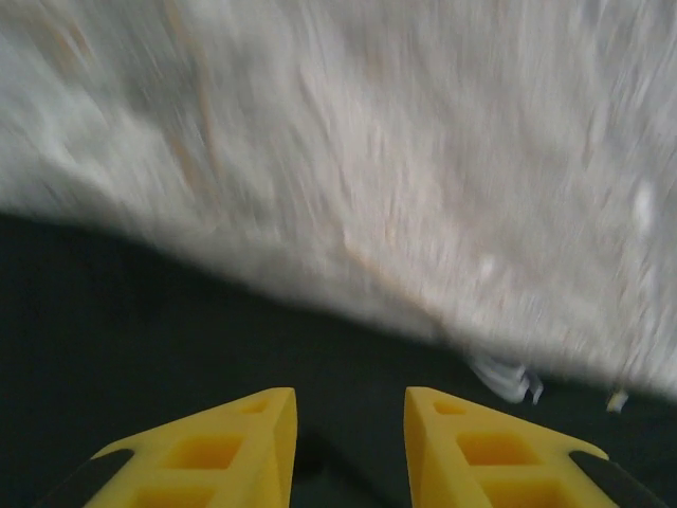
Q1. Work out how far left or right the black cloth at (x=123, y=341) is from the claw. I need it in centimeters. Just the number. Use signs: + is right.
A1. -9.4

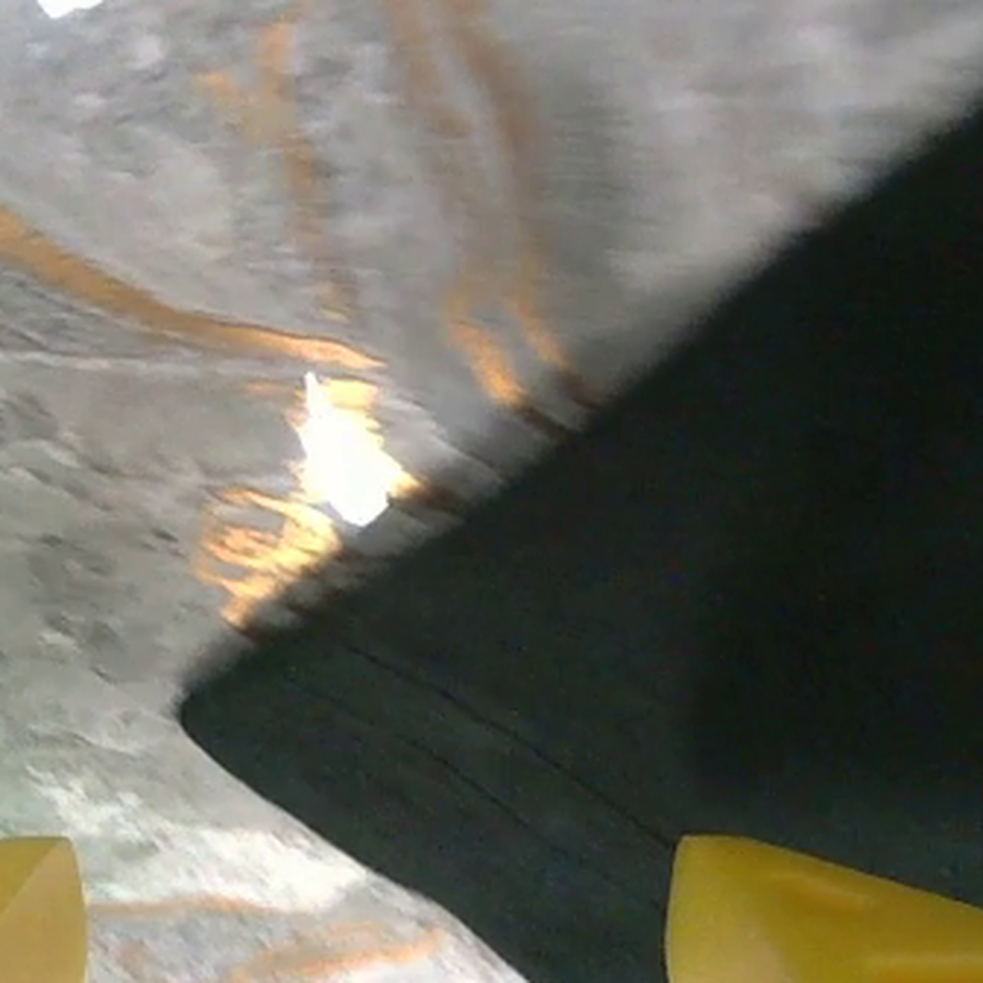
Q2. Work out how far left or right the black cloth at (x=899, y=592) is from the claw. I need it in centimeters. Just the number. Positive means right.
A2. 4.1

